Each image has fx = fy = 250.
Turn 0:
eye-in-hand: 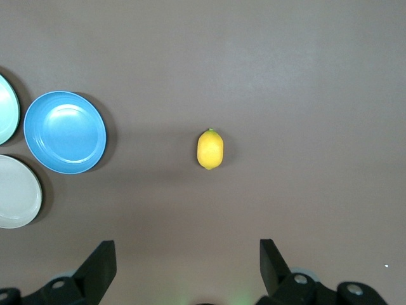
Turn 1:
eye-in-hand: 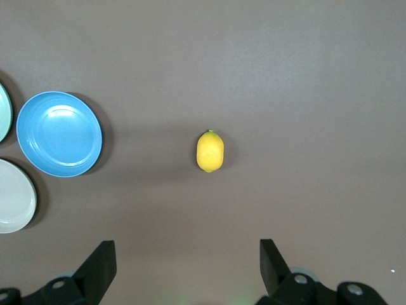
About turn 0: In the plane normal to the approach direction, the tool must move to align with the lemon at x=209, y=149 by 2.6 cm right and 2.5 cm up.
